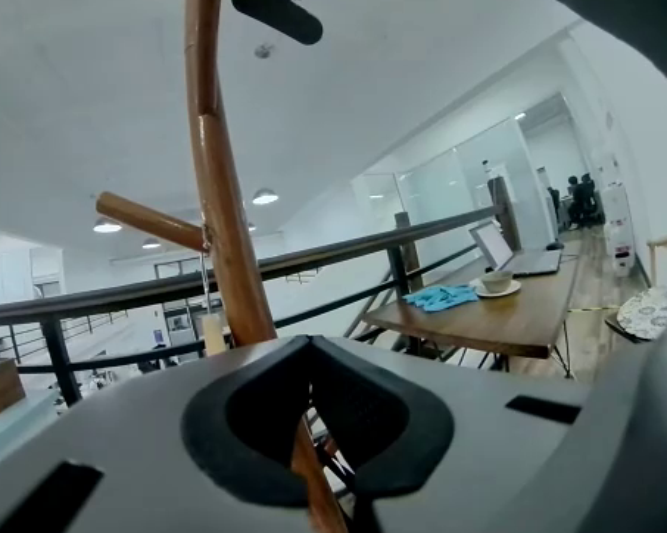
The distance between the lens and the point at 168,255 is 6.05 m.
Along the camera's viewing axis, the point at 318,150 is 3.77 m out.
Looking through the camera, the point at 318,96 is about 2.85 m away.
